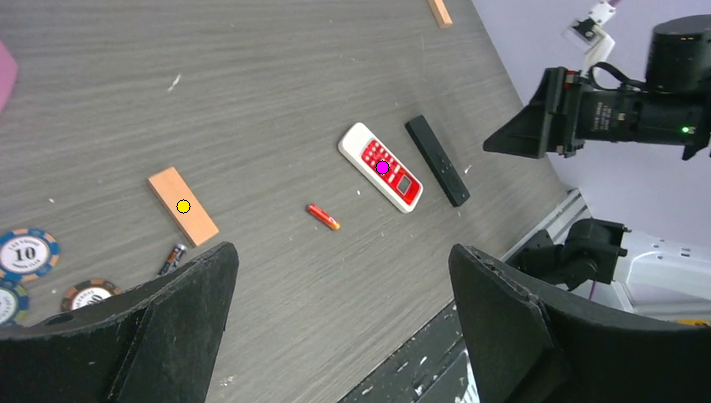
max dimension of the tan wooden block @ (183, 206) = 0.077 metres.
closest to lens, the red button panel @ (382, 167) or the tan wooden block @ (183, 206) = The tan wooden block.
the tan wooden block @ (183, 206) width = 0.027 metres.
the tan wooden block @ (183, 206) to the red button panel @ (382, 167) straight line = 0.249 metres.
